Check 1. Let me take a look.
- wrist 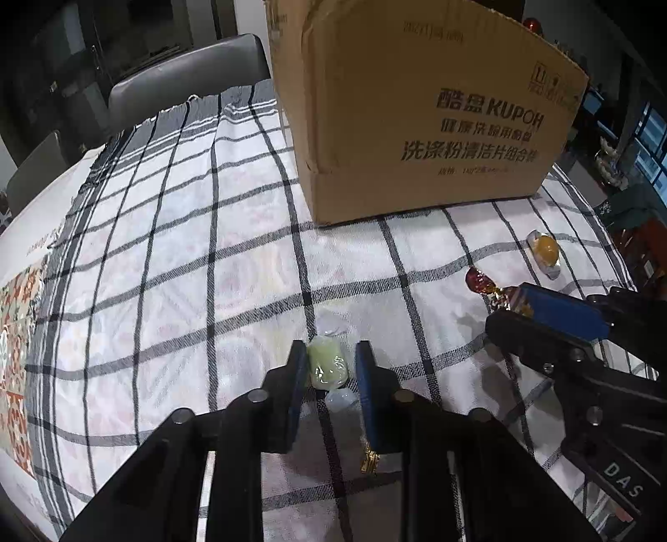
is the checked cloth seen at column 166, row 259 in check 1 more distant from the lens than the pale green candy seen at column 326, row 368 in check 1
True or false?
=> true
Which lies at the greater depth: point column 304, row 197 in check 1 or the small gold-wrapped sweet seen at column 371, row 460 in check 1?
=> point column 304, row 197 in check 1
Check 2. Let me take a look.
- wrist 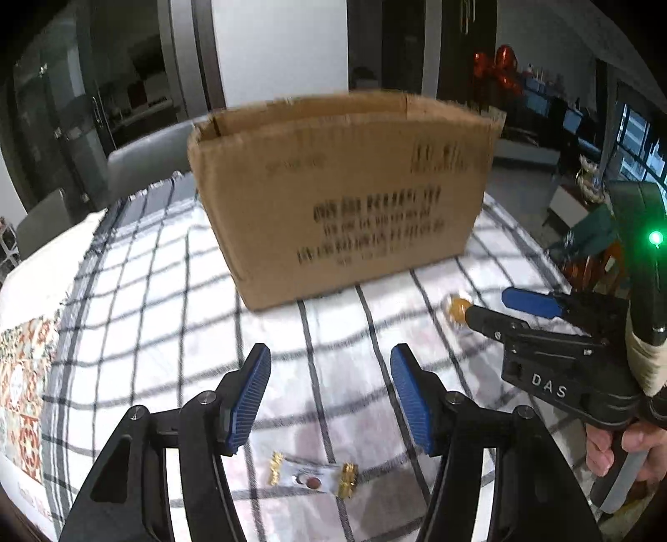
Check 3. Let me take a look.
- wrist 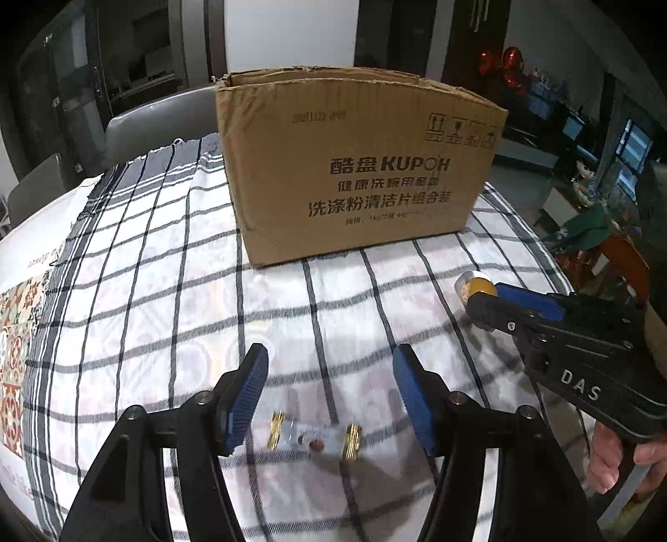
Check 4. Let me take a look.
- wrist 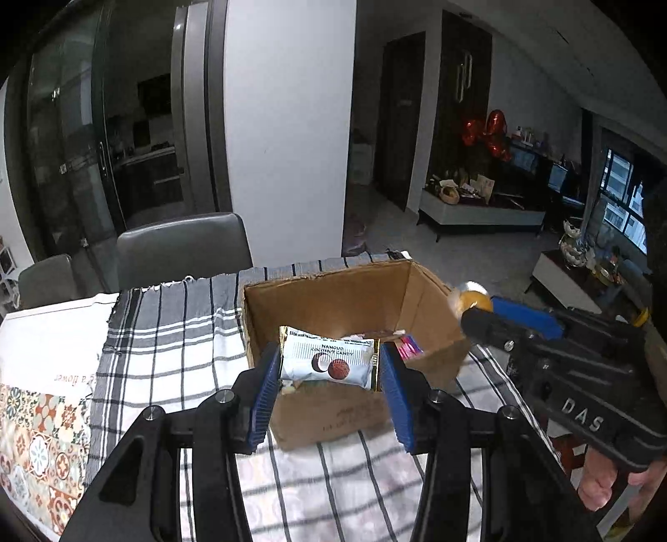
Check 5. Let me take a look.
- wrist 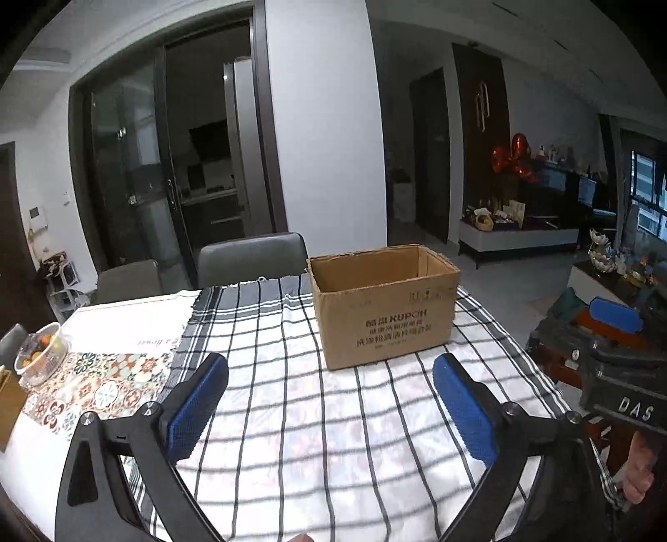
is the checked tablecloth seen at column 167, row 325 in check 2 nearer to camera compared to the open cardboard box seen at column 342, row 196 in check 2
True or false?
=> false
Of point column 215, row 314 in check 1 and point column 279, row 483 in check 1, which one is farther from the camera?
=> point column 215, row 314 in check 1
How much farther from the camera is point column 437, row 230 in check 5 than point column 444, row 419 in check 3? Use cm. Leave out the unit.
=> 292.4
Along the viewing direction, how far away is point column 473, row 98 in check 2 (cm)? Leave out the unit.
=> 168.7
